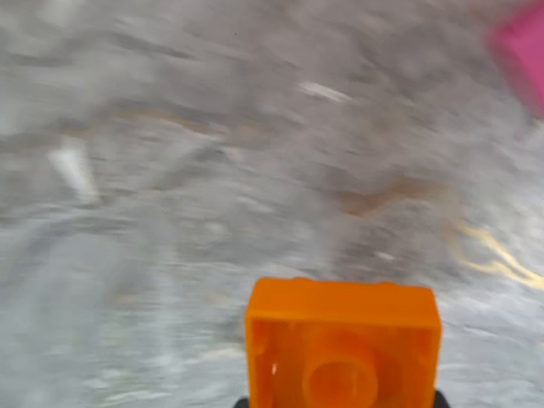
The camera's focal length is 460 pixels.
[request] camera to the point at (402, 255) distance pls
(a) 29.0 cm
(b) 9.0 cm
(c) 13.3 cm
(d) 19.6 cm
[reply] c
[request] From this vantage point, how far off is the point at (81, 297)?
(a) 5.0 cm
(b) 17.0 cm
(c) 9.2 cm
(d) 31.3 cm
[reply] b
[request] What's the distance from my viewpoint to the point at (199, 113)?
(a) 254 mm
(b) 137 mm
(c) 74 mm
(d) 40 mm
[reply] b
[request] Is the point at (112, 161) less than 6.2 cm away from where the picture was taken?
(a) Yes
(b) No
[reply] b
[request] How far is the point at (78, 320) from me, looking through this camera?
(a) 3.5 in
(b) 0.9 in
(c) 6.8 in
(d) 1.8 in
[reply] c
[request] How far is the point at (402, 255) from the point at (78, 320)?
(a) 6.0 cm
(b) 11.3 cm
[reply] b
